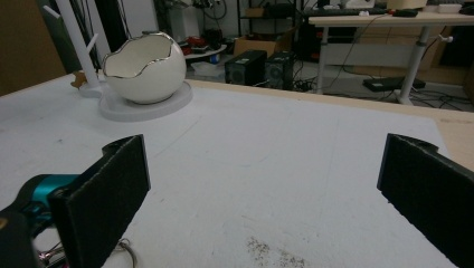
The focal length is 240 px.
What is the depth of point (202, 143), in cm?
32.6
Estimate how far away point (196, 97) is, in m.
0.46
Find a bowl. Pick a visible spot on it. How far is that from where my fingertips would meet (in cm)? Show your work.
Where the fingertips would meet: at (256, 147), depth ~ 11.2 cm
Bowl: at (150, 82), depth ~ 37.4 cm
Forward = object depth - fingertip depth = 37.4 - 11.2 = 26.2 cm
Right of the fingertips ~ -14.2 cm
Down from the fingertips ~ -8.6 cm
Distance = sqrt(forward**2 + right**2 + down**2) = sqrt(26.2**2 + (-14.2)**2 + (-8.6)**2) = 31.0 cm
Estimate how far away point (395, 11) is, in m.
1.23
